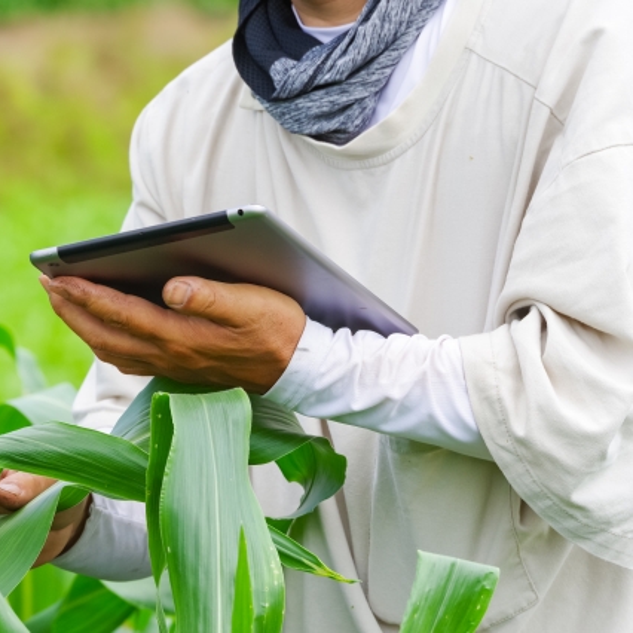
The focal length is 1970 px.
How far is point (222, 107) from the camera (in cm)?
145.1
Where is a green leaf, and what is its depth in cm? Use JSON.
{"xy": [24, 455], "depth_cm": 119.6}
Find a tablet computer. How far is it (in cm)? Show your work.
Pixel: (226, 262)
Edges: (33, 253), (416, 330)
Span in pixels = √((416 - 33)² + (330 - 253)²) = 391 px
Actual span ≈ 23.9 cm
Distance = focal length × actual span / span in pixels = 1970 × 23.9 / 391 = 120.4 cm
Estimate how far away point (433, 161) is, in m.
1.323
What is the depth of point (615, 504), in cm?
123.8
